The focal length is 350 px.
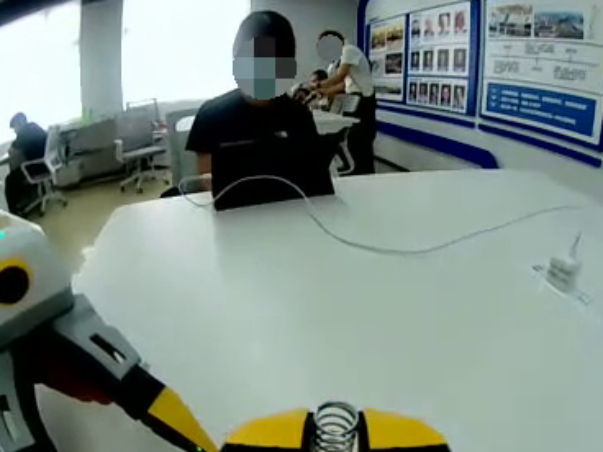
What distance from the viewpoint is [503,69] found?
214.3 centimetres

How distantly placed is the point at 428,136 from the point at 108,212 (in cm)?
328.4

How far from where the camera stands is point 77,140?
3747mm

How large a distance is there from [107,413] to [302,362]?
0.17 meters

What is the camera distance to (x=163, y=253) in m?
0.46

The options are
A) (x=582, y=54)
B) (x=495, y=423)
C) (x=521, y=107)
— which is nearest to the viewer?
(x=495, y=423)

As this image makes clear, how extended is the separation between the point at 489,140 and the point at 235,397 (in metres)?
2.88

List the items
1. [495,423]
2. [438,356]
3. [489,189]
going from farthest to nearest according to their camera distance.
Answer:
[489,189] → [438,356] → [495,423]

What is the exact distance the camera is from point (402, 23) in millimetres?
3321

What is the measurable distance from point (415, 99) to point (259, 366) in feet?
12.08

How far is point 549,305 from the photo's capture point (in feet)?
1.01

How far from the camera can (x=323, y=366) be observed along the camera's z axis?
0.26 meters

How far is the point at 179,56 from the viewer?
12.985ft

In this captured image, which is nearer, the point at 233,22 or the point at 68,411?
the point at 68,411

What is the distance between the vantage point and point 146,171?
3878mm

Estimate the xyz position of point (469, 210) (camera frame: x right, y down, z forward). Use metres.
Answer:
(0.305, -0.032, 0.578)

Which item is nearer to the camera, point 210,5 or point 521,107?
point 521,107

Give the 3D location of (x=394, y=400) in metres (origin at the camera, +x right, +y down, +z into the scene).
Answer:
(0.065, 0.126, 0.221)

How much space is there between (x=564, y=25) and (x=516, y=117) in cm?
84.0

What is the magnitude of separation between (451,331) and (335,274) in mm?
150

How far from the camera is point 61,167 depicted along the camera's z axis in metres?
3.66

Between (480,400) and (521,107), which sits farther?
(521,107)

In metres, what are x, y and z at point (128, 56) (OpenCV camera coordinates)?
(-2.314, -2.242, 3.745)
